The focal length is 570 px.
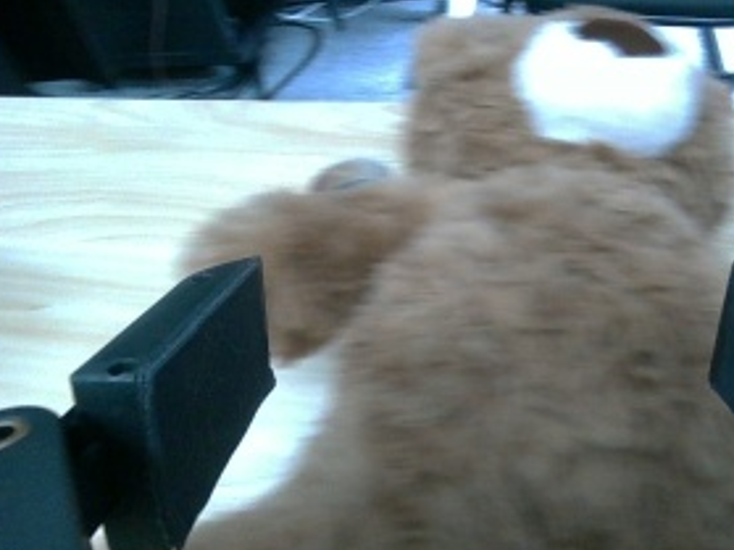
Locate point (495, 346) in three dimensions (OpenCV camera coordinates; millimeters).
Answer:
(29, 16, 124)

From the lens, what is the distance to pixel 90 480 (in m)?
0.067

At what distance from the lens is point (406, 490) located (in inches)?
4.42

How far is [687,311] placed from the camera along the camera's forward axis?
0.118 m

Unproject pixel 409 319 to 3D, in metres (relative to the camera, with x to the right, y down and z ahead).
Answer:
(0.010, 0.011, 0.138)

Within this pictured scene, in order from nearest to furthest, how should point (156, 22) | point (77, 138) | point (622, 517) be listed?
point (622, 517) < point (77, 138) < point (156, 22)

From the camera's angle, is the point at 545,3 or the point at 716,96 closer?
the point at 716,96

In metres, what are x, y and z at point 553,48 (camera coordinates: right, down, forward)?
(0.066, -0.081, 0.195)

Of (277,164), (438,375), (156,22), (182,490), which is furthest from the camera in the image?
(156,22)

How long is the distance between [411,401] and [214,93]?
1.607 meters

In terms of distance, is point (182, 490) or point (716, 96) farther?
point (716, 96)

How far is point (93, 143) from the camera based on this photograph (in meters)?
0.421

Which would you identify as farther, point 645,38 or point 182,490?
point 645,38

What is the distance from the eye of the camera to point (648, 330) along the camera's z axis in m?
0.117

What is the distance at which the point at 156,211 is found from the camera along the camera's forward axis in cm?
35.5

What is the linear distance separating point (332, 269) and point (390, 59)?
1.558 meters

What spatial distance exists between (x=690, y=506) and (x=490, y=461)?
0.131ft

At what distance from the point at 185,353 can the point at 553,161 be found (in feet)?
0.493

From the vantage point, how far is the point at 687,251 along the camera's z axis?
129 millimetres

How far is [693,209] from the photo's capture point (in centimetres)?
19.2

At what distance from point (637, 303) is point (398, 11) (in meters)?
1.849

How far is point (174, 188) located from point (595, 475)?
1.051 ft

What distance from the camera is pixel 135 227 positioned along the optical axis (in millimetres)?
349
